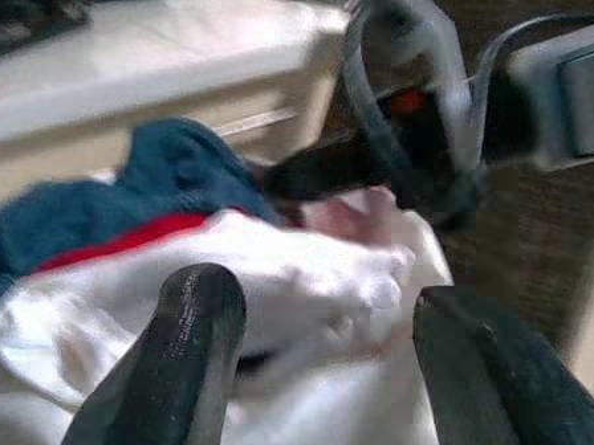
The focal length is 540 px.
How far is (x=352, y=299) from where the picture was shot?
12.86 inches

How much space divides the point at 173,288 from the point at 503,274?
499 millimetres

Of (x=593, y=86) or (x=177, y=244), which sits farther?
(x=177, y=244)

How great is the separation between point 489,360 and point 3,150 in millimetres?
555

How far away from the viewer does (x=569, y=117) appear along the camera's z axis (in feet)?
0.792

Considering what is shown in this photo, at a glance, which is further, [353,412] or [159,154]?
[159,154]

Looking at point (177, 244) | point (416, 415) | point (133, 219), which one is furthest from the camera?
point (133, 219)

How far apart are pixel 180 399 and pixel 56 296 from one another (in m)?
0.259

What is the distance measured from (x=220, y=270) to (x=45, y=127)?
512 millimetres

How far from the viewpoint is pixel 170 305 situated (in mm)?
82

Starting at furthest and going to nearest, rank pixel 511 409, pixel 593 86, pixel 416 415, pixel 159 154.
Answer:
pixel 159 154 > pixel 416 415 > pixel 593 86 > pixel 511 409

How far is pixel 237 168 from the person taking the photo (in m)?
0.535

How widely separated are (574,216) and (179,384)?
48.6 cm

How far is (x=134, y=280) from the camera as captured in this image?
31.8 centimetres

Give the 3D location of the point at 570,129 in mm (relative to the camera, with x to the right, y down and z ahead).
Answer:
(120, -41, 243)

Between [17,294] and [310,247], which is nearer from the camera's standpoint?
[17,294]

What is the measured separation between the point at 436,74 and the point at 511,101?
0.037m

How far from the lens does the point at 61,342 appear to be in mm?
251

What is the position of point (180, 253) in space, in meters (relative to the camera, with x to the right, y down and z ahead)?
(-0.073, 0.020, 0.332)

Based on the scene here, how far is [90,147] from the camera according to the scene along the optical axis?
0.578 m

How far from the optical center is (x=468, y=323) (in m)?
0.081

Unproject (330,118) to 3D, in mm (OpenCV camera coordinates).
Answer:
(41, -126, 666)

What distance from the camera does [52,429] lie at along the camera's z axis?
8.67 inches
